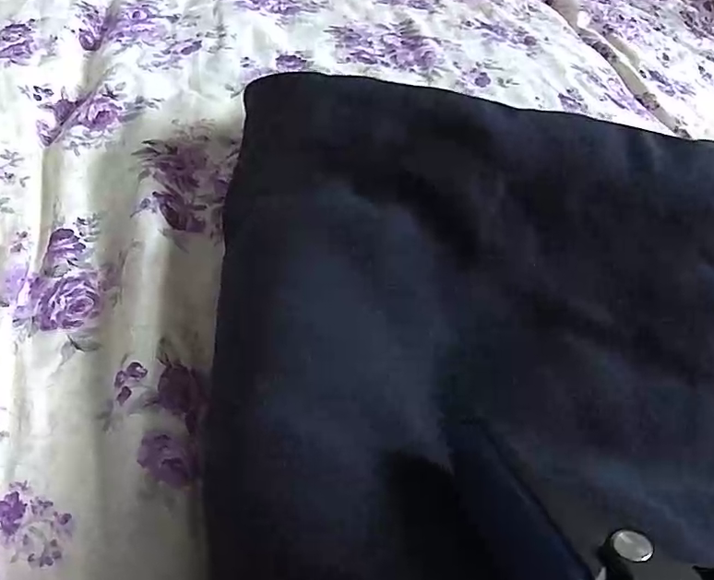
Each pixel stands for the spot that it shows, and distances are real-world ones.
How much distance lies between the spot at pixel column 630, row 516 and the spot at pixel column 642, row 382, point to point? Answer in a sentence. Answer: That's roughly 0.038 m.
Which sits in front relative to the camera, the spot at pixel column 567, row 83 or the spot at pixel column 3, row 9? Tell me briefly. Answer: Going with the spot at pixel column 3, row 9.
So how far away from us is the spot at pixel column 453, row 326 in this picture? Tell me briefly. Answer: About 0.141 m from the camera.
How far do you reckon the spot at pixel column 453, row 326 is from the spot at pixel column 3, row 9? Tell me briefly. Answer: approx 0.303 m
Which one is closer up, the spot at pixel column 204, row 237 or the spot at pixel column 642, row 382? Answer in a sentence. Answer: The spot at pixel column 642, row 382 is closest.
